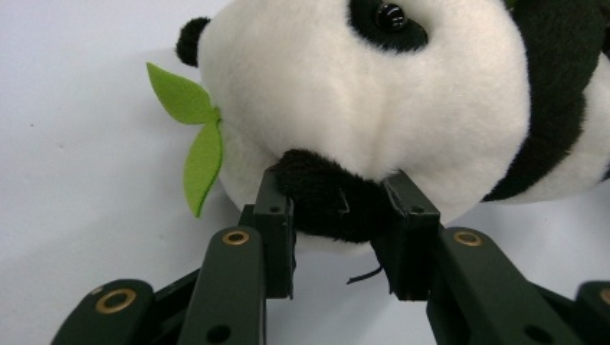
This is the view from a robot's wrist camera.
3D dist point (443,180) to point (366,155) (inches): 1.1
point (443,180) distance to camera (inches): 3.8
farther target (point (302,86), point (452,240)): point (302,86)
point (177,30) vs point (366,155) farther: point (177,30)
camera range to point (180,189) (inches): 5.8
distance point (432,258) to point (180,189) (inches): 4.6
